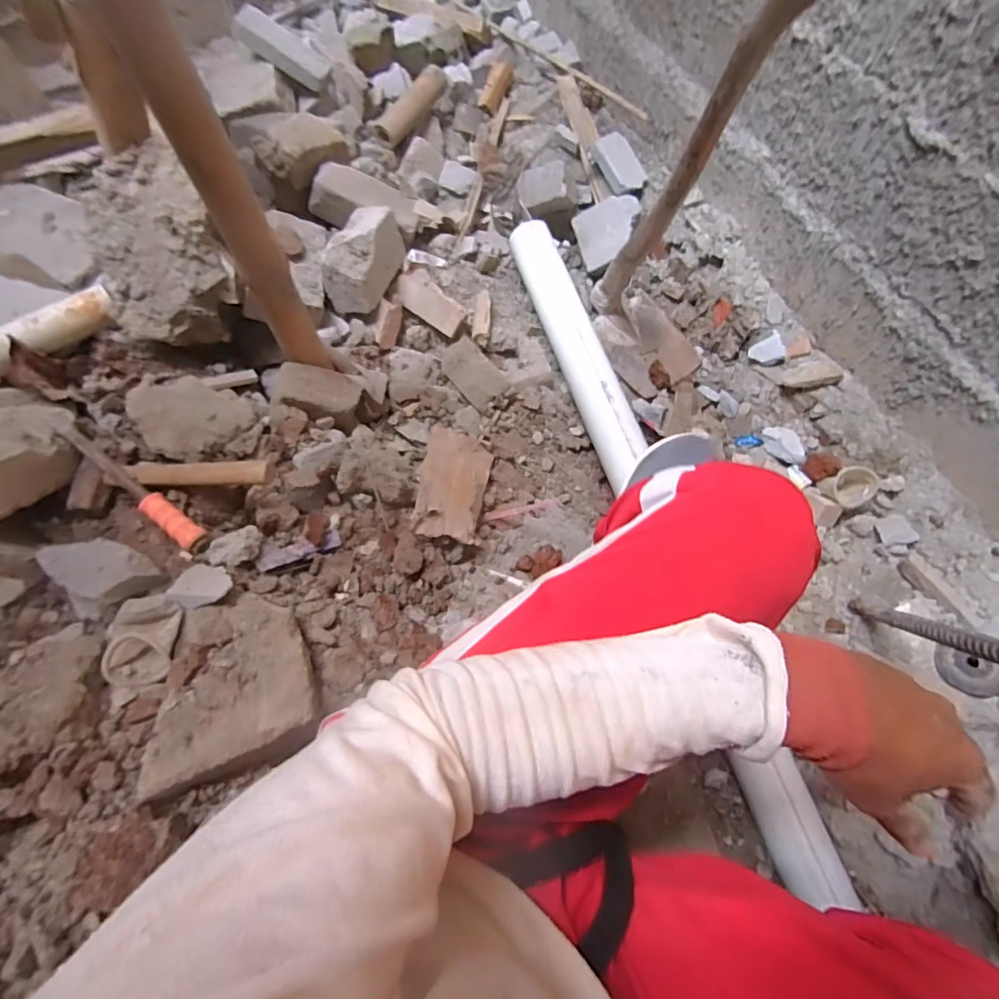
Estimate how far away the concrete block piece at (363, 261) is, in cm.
95.3
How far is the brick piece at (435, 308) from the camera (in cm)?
101.8
